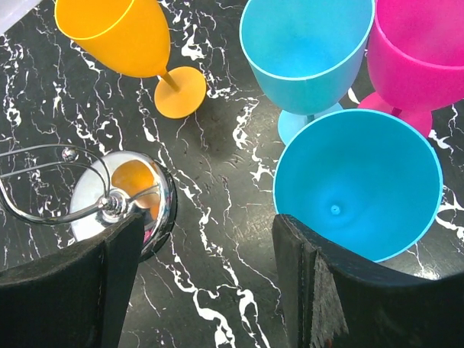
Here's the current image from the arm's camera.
From fingertips to the stem near (166,75), what's the distance? (Unit: inches) Leave out the unit.
=> 10.2
